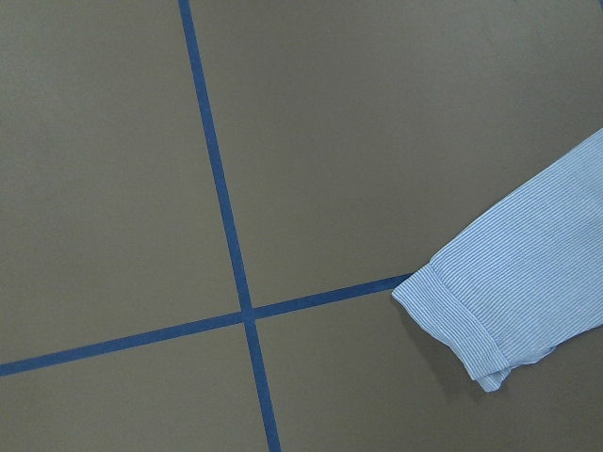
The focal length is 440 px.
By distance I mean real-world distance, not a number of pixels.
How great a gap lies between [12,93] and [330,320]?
0.36 meters

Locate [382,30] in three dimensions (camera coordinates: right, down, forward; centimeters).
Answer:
(7.6, -18.9, 41.8)

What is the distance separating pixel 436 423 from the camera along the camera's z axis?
374mm

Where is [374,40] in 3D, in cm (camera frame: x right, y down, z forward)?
(6.9, -17.9, 41.7)

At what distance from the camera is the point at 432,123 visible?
0.41m

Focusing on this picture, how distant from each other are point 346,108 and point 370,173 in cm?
6.6

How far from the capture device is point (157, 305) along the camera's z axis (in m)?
0.39

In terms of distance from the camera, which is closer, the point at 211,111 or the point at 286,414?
the point at 286,414

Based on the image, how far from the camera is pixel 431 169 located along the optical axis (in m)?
0.40

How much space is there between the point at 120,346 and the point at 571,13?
52.2 centimetres

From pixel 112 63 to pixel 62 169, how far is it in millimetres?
110

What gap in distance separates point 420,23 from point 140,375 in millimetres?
413

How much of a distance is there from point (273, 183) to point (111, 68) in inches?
7.49

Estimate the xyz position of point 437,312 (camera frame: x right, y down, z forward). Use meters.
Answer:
(0.116, 0.072, 0.375)

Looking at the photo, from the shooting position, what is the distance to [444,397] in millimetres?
377

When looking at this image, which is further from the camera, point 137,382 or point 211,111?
point 211,111

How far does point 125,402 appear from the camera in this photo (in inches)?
14.79

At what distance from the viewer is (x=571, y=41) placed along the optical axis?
1.365ft

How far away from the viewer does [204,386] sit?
37.7cm

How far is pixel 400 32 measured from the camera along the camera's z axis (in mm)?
418

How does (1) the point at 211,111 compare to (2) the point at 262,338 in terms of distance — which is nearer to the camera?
(2) the point at 262,338
